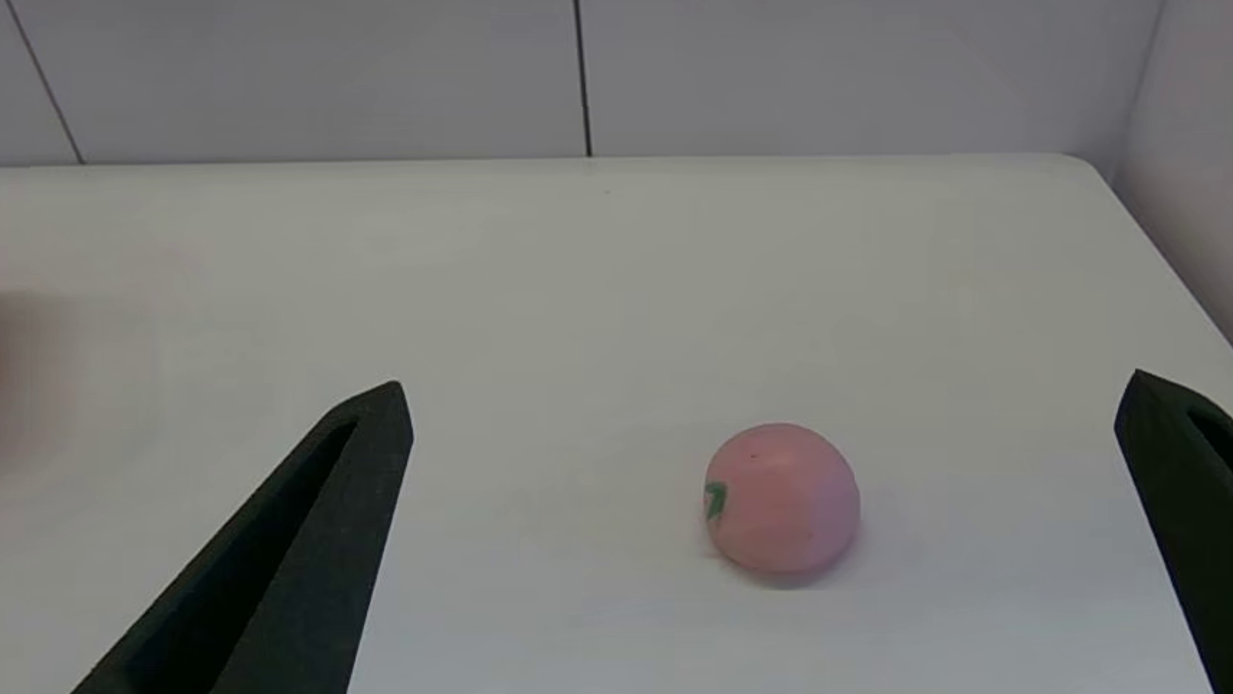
Prompt: Would the peach go between two walls 10 cm apart?
Response: Yes

Prompt: Find the distance between the peach and the camera. Give it in cm. No need to be exact.
Response: 39 cm

